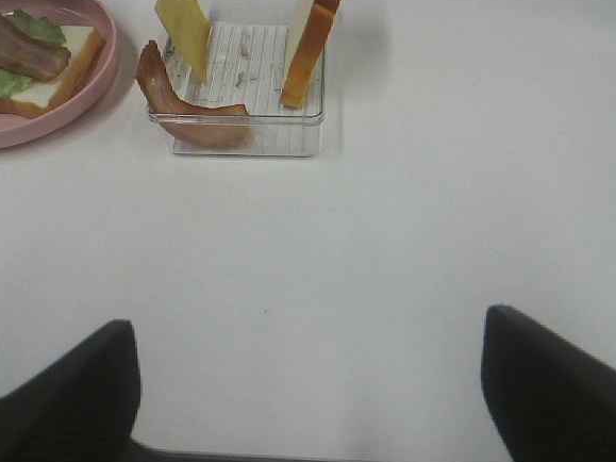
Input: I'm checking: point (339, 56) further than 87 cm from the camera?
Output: No
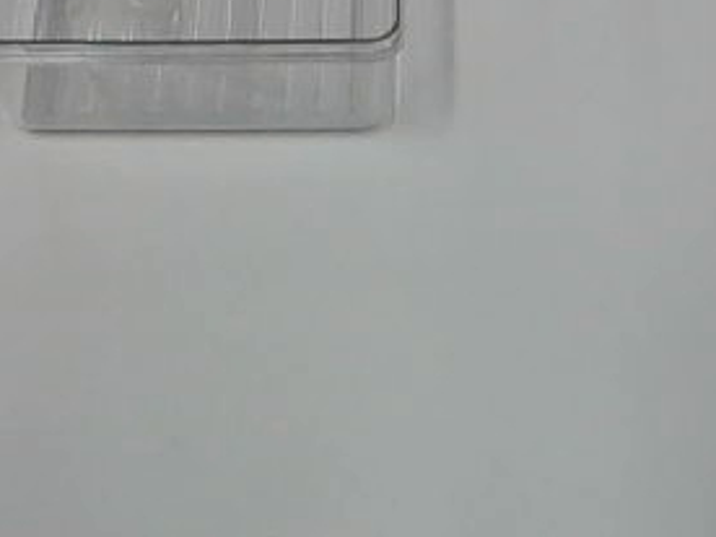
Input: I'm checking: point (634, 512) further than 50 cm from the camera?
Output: No
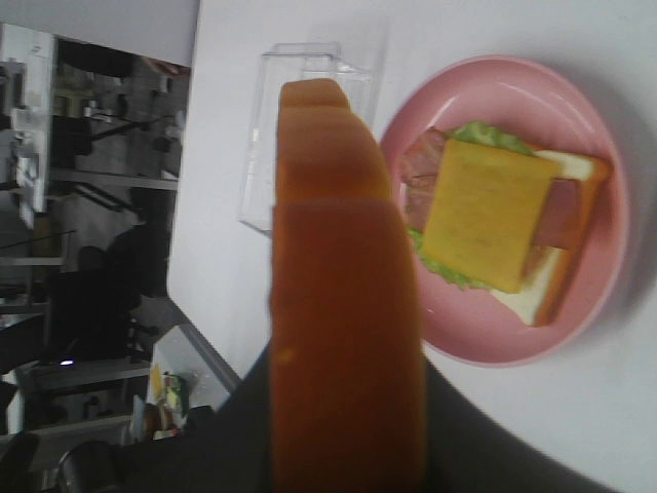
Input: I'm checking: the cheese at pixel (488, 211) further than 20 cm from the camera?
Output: Yes
